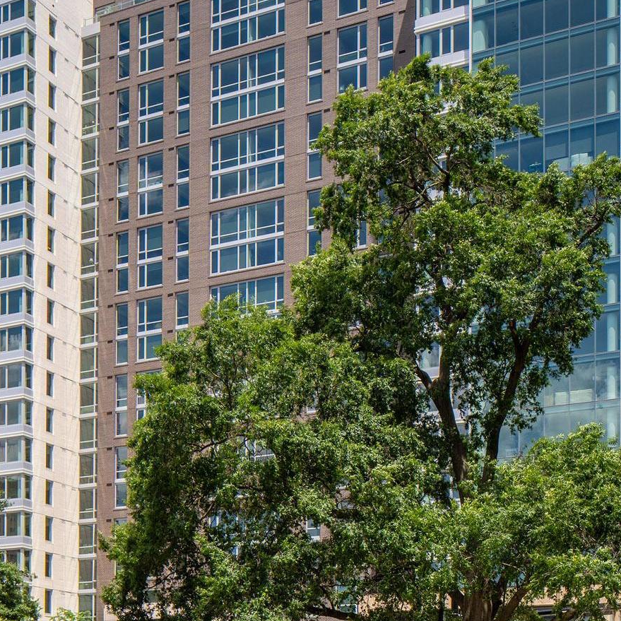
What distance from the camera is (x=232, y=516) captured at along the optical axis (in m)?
42.7

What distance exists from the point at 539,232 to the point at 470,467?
7662 millimetres

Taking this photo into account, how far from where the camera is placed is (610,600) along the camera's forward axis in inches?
1390

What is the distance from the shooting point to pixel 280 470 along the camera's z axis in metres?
39.4

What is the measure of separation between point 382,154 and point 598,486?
1304cm

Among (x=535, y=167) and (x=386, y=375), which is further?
(x=535, y=167)

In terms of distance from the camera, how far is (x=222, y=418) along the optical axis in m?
41.5

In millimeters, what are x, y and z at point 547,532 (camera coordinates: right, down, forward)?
(6192, 5802, 35047)

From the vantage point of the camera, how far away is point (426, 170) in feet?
144

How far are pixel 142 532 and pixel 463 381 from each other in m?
11.7

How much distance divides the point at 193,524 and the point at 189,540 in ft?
2.38

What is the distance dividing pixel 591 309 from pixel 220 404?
39.8 feet

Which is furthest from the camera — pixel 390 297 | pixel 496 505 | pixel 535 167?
pixel 535 167

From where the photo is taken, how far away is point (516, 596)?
39.3 m

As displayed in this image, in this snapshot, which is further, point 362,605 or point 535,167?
point 535,167

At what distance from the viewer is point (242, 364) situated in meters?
42.9

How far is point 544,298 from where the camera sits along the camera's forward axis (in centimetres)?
4060

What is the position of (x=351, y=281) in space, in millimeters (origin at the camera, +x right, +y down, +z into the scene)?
(1320, -935, 42777)

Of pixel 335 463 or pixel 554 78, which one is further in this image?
pixel 554 78

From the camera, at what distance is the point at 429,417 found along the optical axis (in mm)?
43843

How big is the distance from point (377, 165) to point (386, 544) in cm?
1287

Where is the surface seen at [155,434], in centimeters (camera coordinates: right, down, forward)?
(-493, 394, 4230)

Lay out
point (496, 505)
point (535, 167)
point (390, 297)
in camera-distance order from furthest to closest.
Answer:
point (535, 167)
point (390, 297)
point (496, 505)
